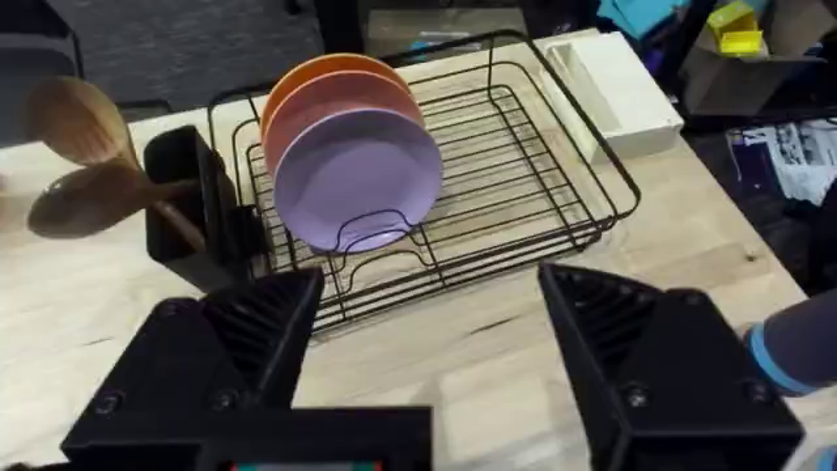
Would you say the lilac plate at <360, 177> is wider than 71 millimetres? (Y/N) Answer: Y
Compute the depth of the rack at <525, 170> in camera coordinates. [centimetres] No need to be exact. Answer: Close to 61 centimetres.
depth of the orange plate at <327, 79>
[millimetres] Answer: 459 millimetres from the camera.
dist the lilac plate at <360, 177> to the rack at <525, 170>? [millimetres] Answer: ~225 millimetres
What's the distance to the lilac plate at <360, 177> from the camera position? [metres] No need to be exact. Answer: It's about 0.50 metres away.
